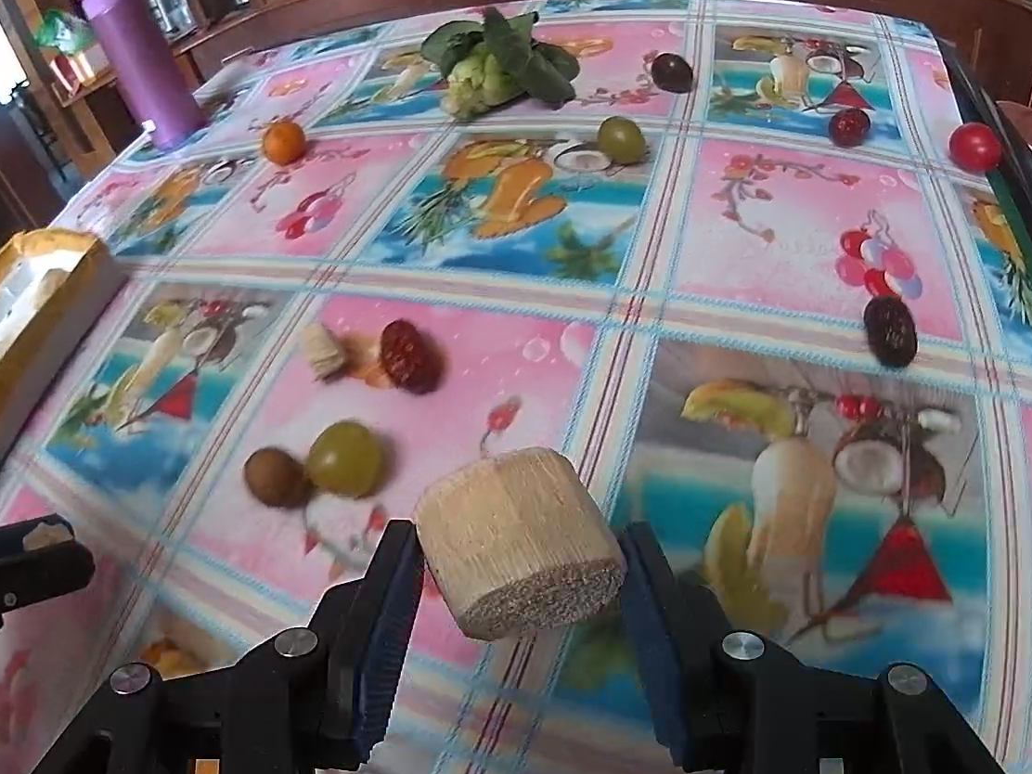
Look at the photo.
Could you say which is larger in real life, the beige cut cylinder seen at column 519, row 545 or the green fruit seen at column 343, row 461? -> the beige cut cylinder
For the beige cut cylinder, the stationary target, which direction must the orange seen at column 282, row 142 be moved horizontally in the image? -> right
Which way along the image's horizontal axis does the green fruit seen at column 343, row 461 need to go to meet the beige cut cylinder? Reply with left or right. -> right
Camera-relative depth: does the beige cut cylinder move closer or farther to get to the brown fruit seen at column 411, row 360? -> farther
Using the green fruit seen at column 343, row 461 as the baseline, is the orange seen at column 282, row 142 farther from the camera or closer to it? -> farther
Moving the orange seen at column 282, row 142 toward the green fruit seen at column 343, row 461: up or down, as seen in the picture? -> down
Moving the brown fruit seen at column 411, row 360 toward the beige cut cylinder: up or down, as seen in the picture? -> down
